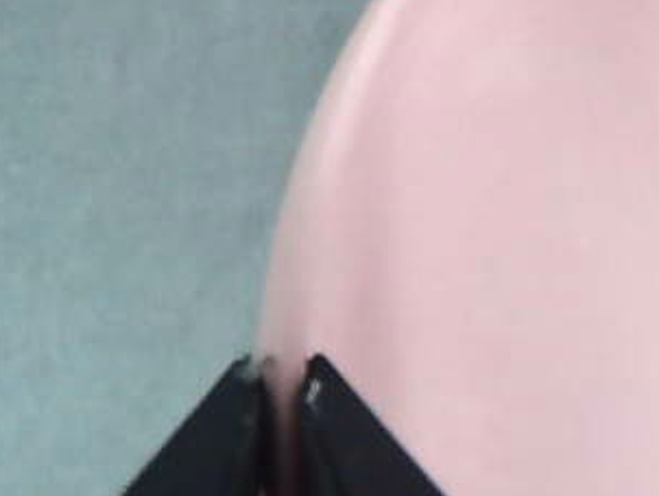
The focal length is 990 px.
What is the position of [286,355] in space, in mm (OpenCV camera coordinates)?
(-5, 12, 117)

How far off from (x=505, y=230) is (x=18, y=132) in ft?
1.13

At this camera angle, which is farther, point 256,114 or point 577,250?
point 256,114

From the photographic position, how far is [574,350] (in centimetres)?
18.3

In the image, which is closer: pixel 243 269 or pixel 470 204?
pixel 470 204

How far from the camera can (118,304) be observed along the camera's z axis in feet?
1.46

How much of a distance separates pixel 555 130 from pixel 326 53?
0.867ft

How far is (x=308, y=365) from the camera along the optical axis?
0.12m

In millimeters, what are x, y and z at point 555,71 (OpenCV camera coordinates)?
(41, -32, 179)

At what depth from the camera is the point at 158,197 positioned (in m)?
0.44

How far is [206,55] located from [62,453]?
189mm

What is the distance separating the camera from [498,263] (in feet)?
0.56

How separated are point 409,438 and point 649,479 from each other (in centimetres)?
7.0

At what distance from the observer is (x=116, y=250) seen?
44.7cm

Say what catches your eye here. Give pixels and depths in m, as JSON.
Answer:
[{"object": "pink plate", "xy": [616, 261], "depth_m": 0.192}]

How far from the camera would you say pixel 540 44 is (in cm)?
17.5

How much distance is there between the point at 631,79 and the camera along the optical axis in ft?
0.63

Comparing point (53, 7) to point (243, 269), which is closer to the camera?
point (243, 269)
